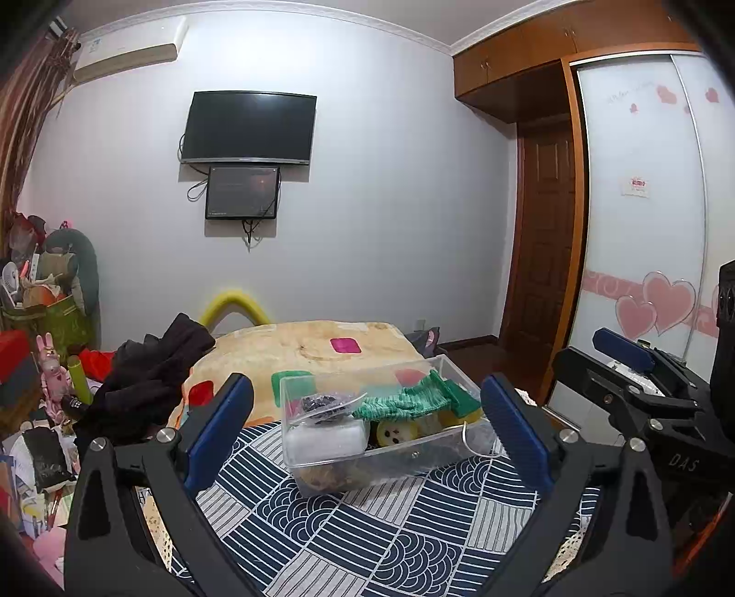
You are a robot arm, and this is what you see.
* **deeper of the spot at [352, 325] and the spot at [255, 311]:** The spot at [255, 311]
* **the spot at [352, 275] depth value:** 1.74 m
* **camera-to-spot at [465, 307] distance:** 2.20 m
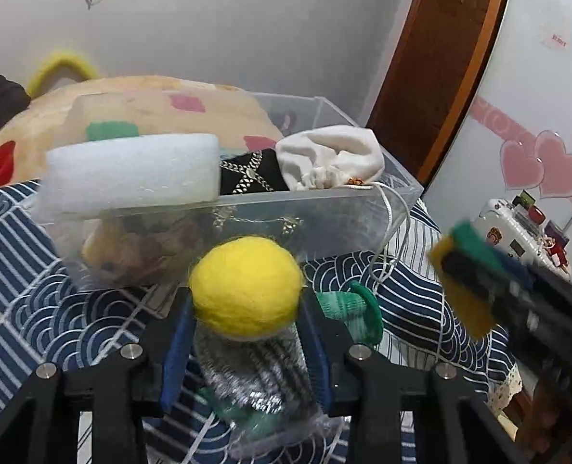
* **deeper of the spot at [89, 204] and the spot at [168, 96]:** The spot at [168, 96]
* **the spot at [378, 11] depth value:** 1.60 m
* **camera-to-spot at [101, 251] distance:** 0.14 m
